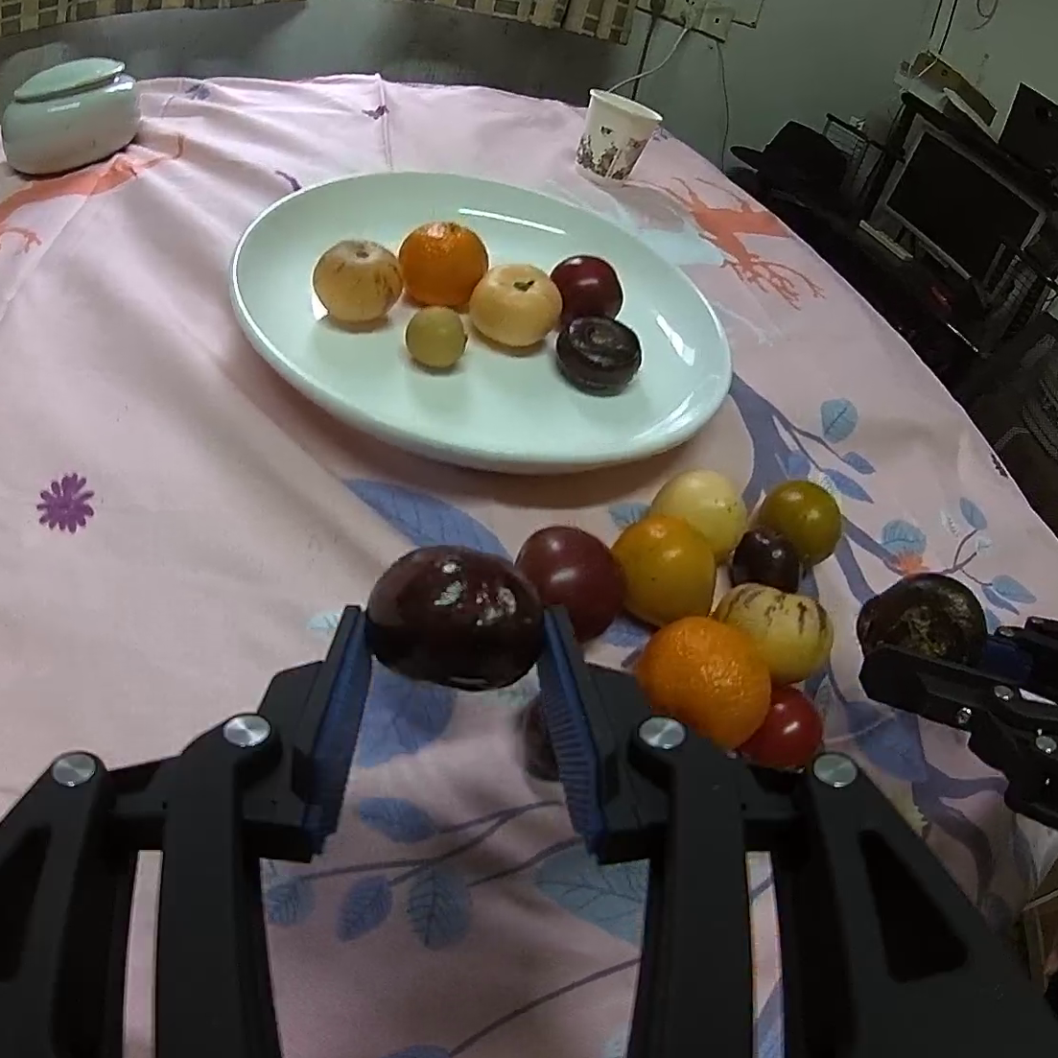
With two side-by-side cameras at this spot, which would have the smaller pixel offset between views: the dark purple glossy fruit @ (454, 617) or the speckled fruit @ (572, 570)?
the speckled fruit
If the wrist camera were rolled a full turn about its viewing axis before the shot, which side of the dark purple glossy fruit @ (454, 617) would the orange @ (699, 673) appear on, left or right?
right
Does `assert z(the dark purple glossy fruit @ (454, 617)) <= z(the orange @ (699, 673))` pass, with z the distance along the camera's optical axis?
yes
